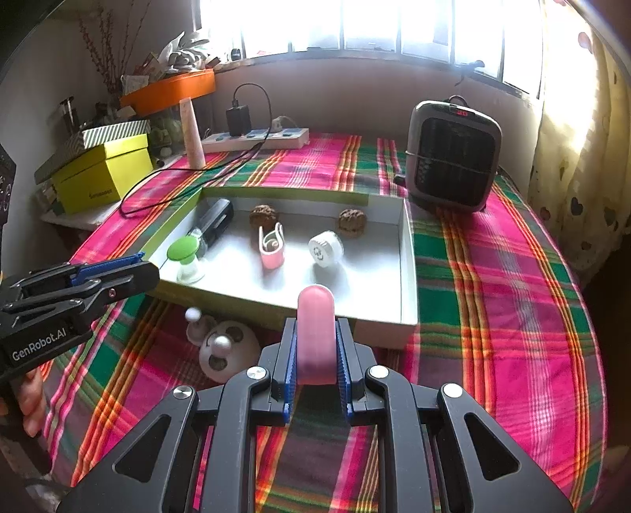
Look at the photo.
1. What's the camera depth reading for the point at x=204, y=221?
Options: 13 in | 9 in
9 in
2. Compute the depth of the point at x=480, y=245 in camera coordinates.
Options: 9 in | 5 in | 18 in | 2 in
9 in
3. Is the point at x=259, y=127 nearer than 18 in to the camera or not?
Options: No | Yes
No
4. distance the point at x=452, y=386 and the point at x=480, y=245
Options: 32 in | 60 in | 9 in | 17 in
9 in
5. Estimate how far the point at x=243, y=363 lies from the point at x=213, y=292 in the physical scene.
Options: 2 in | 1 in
2 in
